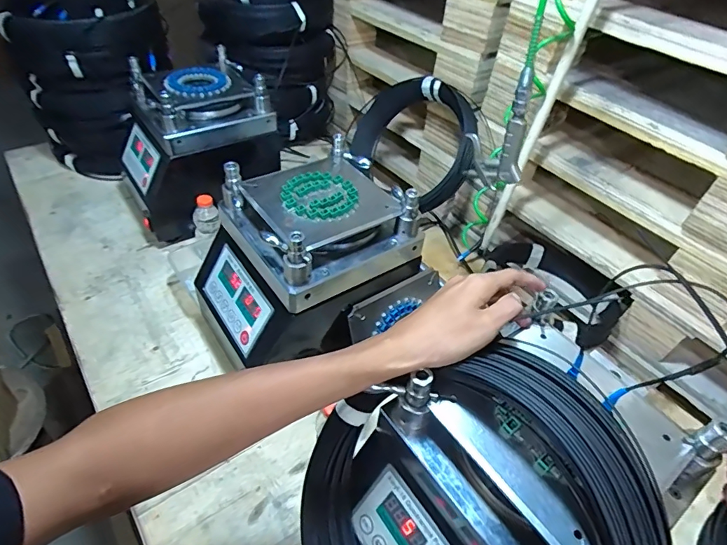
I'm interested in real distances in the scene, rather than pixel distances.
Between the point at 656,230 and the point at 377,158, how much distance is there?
0.740 meters

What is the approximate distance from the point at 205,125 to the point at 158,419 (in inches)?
23.81

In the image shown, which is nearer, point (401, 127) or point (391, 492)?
point (391, 492)

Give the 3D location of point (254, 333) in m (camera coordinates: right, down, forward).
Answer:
(-0.146, 0.081, 0.589)

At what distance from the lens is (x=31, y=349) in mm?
1504

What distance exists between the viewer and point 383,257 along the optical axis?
23.22 inches

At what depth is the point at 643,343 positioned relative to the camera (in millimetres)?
816

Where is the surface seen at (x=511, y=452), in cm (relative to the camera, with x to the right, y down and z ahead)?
(12.3, 14.9, 36.4)

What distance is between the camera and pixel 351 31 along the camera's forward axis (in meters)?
1.169

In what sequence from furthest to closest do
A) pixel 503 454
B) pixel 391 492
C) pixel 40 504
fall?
1. pixel 391 492
2. pixel 503 454
3. pixel 40 504

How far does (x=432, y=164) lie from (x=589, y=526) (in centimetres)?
95.5

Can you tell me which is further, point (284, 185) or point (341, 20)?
point (341, 20)

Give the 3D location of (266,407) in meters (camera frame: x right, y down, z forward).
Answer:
(-0.078, 0.109, 0.354)

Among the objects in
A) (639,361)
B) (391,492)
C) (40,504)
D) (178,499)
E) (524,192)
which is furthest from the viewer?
(524,192)

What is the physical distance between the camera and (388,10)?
113.0 cm

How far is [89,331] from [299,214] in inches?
17.60

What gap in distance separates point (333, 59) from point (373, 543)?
1120 millimetres

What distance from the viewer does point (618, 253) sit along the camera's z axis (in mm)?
814

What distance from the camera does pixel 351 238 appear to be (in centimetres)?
55.8

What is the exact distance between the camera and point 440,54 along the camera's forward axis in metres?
0.970

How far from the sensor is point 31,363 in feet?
4.775

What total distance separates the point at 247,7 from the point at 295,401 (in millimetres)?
987

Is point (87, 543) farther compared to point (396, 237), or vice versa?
point (87, 543)
